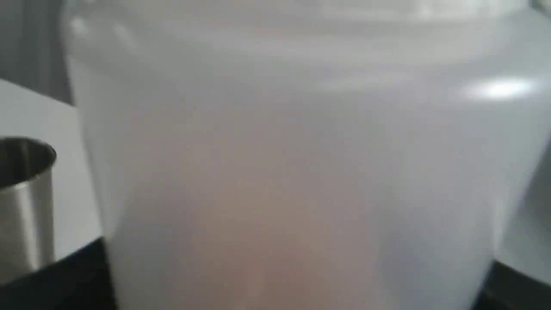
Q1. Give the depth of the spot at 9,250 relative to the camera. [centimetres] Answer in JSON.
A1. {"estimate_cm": 30.5}

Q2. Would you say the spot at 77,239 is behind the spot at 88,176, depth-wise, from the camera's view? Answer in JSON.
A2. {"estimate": false}

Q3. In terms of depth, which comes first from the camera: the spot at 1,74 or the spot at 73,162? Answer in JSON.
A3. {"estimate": "spot at 73,162"}

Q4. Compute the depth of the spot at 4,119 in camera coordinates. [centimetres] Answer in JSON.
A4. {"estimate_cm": 55.7}

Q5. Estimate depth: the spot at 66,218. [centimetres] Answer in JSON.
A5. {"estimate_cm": 41.0}

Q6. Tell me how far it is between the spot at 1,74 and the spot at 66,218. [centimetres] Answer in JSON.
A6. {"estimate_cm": 70.3}

